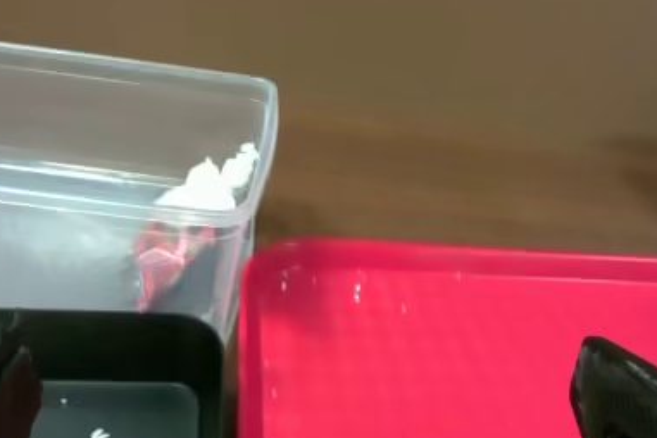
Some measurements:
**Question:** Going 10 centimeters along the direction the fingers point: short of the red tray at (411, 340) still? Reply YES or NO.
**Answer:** YES.

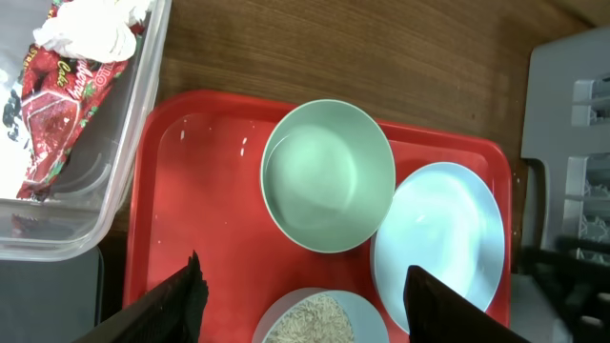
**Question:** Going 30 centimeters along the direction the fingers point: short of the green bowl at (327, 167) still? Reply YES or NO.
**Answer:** NO.

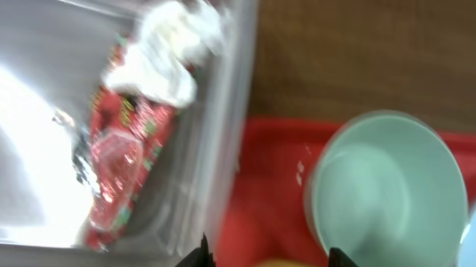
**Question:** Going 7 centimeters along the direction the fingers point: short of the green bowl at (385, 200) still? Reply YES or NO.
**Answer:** YES.

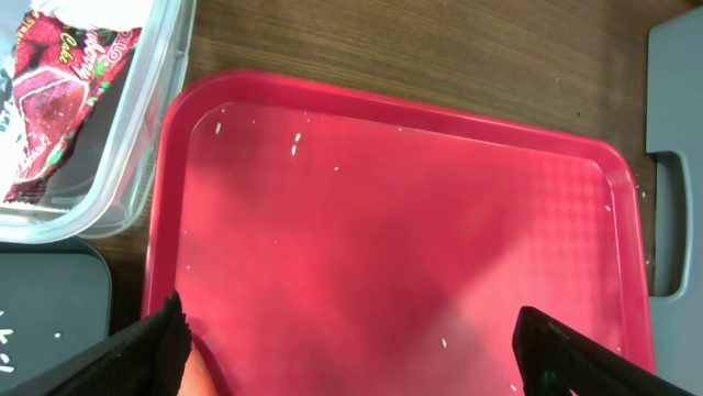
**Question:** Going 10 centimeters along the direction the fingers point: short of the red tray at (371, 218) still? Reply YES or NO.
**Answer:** YES.

